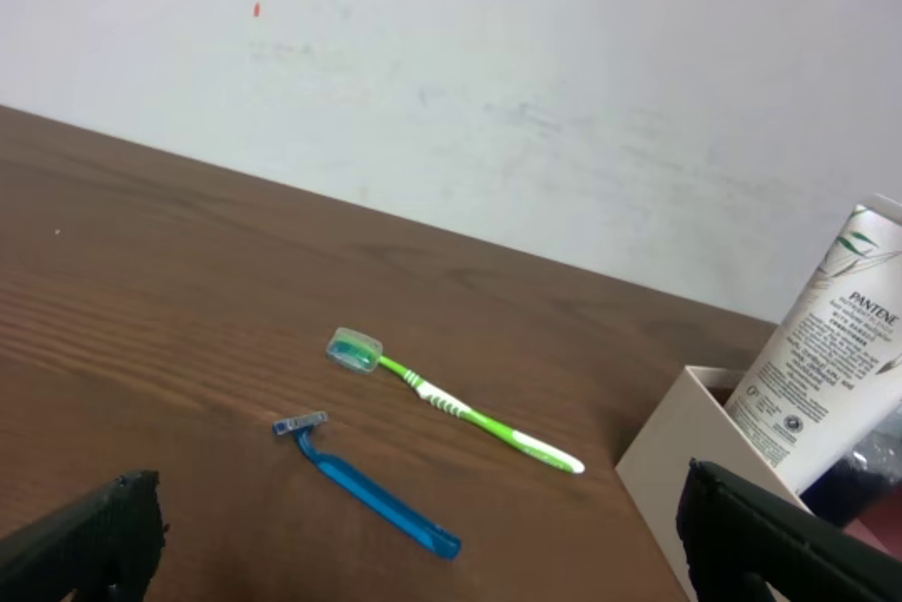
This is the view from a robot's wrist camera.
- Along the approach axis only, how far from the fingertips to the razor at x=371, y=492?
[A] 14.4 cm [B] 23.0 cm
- A
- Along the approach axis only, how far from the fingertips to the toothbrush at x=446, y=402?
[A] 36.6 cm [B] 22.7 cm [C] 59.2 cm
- B
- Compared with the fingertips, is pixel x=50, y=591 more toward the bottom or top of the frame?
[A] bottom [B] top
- A
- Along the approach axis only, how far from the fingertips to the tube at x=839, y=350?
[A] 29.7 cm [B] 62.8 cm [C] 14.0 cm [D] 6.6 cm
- C
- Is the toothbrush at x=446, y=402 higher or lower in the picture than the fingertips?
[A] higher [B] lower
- A
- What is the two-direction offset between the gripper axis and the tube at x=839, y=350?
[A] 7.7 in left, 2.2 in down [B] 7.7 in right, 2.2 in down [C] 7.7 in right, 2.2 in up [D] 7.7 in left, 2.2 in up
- B
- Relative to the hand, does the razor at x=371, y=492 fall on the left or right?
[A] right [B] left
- B
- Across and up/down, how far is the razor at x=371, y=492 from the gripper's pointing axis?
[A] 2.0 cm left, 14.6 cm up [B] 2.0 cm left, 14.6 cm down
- B
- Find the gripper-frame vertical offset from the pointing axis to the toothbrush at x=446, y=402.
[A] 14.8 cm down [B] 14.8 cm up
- A
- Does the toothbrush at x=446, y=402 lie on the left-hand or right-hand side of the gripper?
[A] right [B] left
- A
